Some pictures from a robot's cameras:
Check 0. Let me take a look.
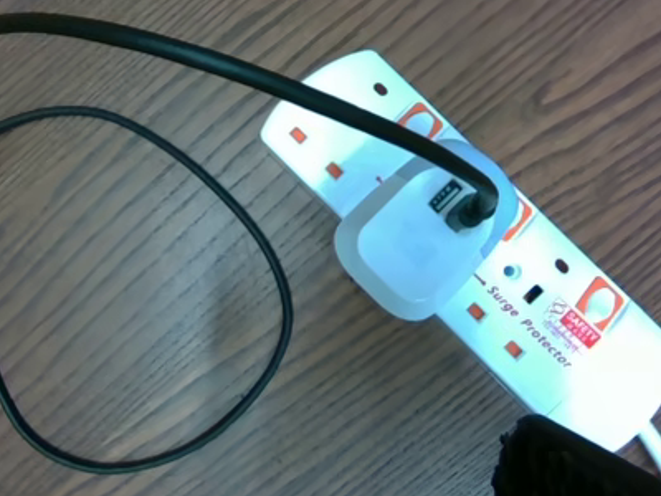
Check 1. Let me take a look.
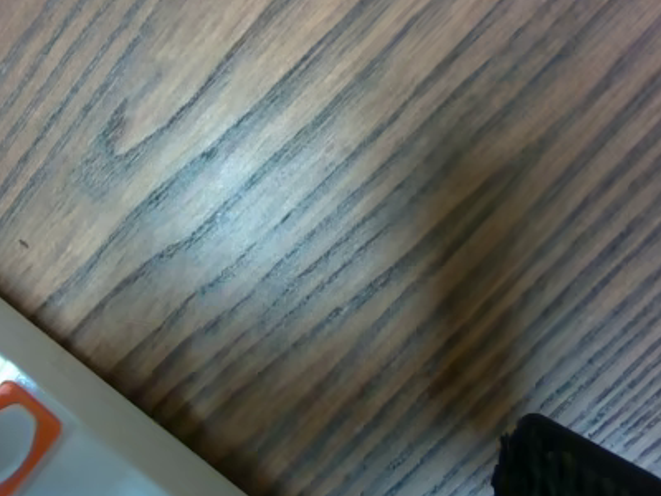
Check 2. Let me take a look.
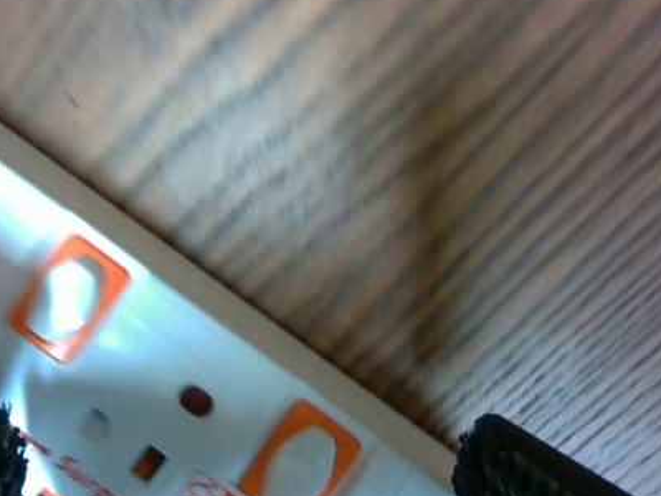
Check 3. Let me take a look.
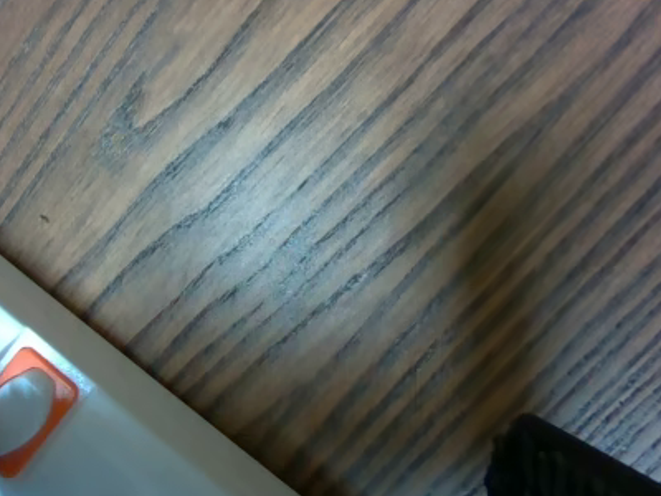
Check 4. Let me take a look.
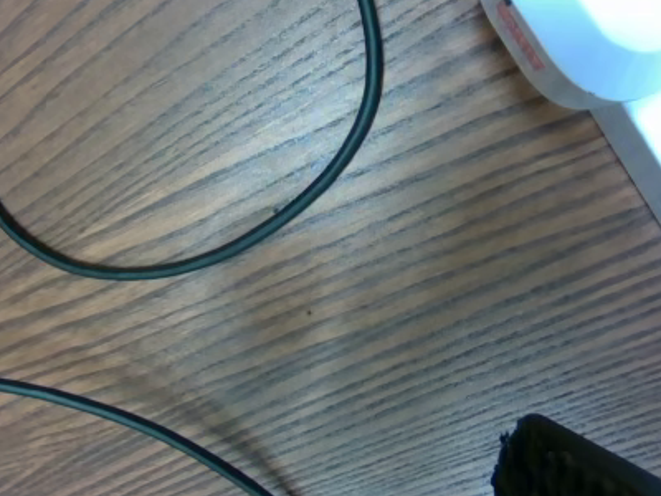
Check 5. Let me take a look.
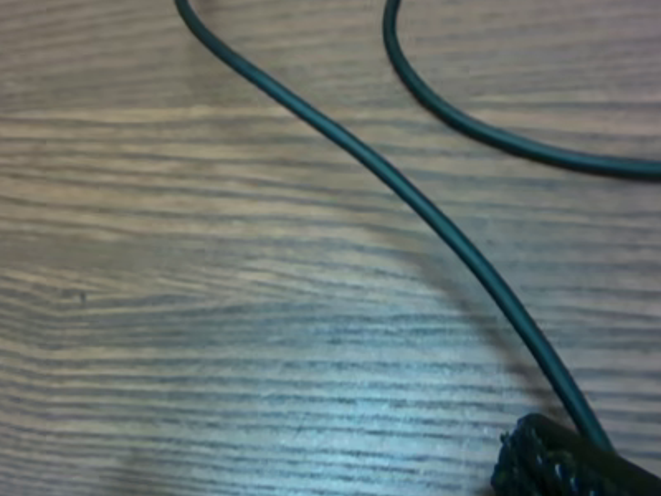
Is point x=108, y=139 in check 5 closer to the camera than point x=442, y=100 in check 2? No
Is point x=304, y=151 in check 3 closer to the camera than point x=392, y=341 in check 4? Yes
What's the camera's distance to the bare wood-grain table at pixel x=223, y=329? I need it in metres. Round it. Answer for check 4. Approx. 0.19 metres
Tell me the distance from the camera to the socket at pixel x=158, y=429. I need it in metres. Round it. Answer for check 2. Approx. 0.10 metres
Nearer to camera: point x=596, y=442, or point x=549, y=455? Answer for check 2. Point x=549, y=455
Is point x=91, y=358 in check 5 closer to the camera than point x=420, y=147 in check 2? No
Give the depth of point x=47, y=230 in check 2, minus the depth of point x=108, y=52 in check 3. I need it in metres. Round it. -0.02 metres
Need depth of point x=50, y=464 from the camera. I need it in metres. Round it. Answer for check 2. Approx. 0.10 metres
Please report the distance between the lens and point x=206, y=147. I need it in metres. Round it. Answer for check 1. Approx. 0.11 metres
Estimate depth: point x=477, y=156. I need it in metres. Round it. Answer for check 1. Approx. 0.11 metres
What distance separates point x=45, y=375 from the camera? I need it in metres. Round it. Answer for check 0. Approx. 0.25 metres
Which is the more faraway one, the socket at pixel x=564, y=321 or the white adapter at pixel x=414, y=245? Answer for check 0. The socket
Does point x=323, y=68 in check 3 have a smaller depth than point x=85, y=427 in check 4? Yes
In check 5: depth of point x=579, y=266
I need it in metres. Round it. Approx. 0.15 metres
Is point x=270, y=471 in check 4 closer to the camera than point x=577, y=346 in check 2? No
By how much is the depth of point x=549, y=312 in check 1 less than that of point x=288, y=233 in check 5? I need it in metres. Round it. 0.05 metres
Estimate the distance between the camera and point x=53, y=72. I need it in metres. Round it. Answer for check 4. Approx. 0.18 metres
